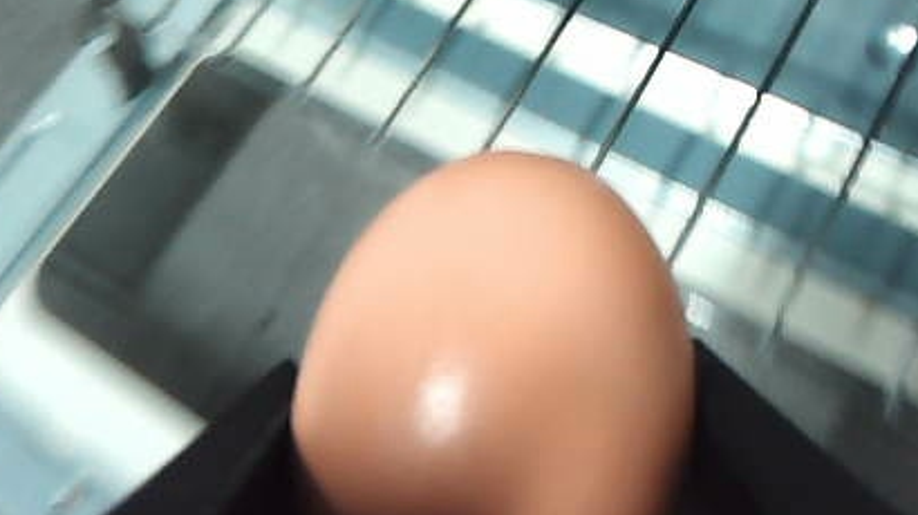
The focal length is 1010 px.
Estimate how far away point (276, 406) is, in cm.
10.5
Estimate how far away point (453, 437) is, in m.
0.090
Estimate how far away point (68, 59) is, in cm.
34.2
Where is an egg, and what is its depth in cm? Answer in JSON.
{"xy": [495, 388], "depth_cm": 9.1}
